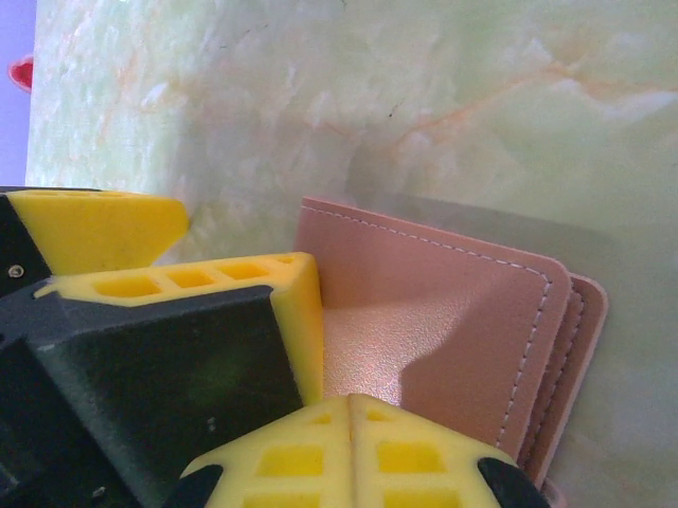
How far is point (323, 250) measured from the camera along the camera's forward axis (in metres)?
0.116

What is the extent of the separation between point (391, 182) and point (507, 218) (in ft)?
0.110

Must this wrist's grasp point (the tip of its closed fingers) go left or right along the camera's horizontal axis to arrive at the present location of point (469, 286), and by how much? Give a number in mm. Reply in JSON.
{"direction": "right", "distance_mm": 26}

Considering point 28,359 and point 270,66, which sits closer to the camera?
point 28,359

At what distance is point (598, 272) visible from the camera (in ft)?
0.257

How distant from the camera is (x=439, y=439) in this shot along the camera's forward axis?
0.229 ft

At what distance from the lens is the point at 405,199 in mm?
108

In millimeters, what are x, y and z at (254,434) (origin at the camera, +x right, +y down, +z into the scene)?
(-16, 32, 73)

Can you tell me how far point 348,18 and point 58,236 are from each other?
0.130m

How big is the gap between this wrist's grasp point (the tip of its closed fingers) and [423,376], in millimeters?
19

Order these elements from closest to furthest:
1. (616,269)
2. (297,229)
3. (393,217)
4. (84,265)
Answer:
(616,269) → (393,217) → (297,229) → (84,265)

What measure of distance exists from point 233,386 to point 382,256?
4.8 cm

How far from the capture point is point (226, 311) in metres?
0.070

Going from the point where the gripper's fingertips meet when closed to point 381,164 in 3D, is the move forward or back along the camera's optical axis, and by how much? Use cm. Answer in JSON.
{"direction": "forward", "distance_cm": 2.1}

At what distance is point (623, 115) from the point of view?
7.6 cm

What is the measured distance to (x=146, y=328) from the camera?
2.39 inches

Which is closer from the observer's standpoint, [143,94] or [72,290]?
[72,290]

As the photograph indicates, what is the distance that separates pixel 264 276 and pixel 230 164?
3.62 inches

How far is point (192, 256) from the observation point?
183mm

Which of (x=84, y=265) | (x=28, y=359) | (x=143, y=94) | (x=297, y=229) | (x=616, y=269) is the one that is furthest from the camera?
(x=143, y=94)

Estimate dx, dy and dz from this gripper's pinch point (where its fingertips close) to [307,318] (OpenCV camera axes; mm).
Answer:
(-9, -22, -1)

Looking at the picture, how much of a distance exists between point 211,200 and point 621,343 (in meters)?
0.150

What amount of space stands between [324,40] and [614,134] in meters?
0.090

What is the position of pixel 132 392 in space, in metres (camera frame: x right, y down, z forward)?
(-0.031, 0.021, 0.061)

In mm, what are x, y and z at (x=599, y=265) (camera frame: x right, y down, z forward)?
(49, 2, 78)

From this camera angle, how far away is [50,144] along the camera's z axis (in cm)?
35.7

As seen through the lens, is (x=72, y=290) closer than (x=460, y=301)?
Yes
